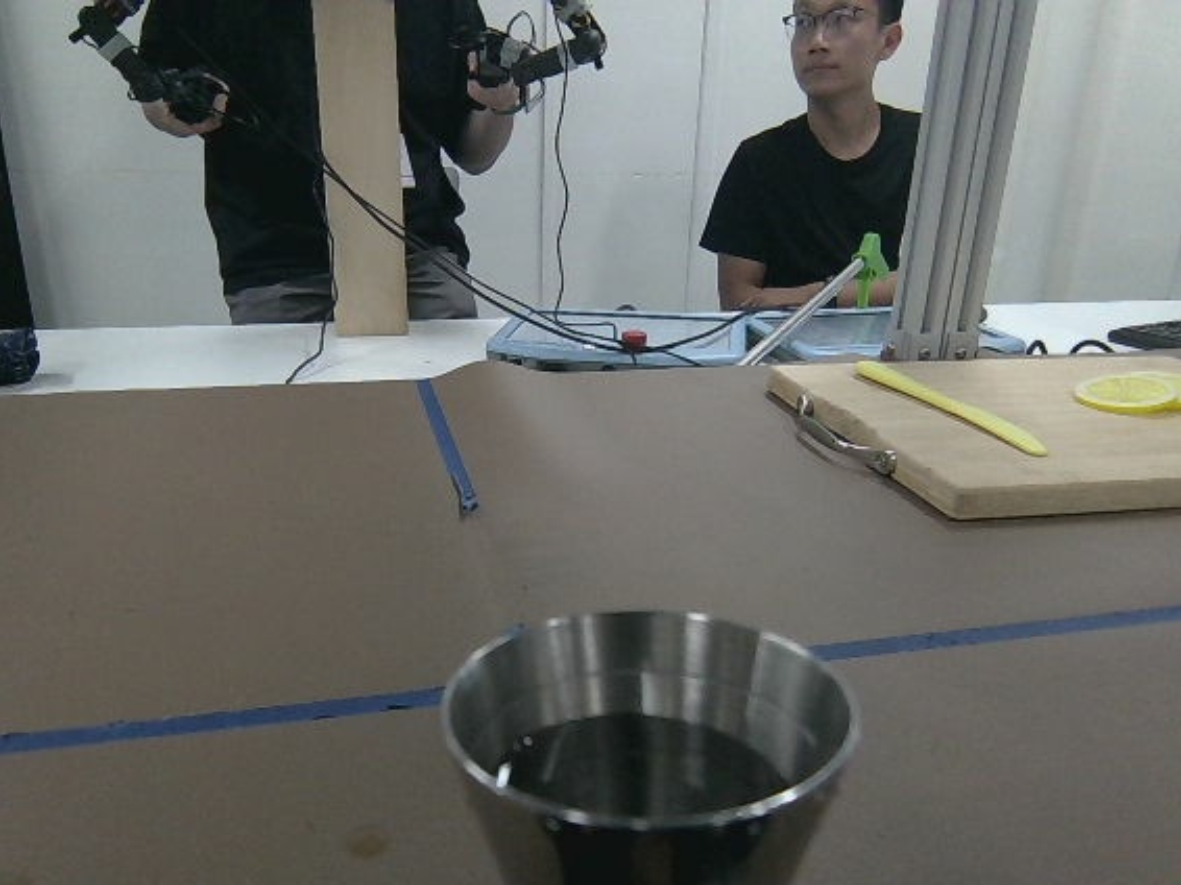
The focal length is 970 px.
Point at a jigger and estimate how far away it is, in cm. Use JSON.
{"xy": [649, 756], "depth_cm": 13.7}
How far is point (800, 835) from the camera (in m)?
0.115
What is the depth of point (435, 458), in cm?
54.7
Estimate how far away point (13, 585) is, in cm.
39.6
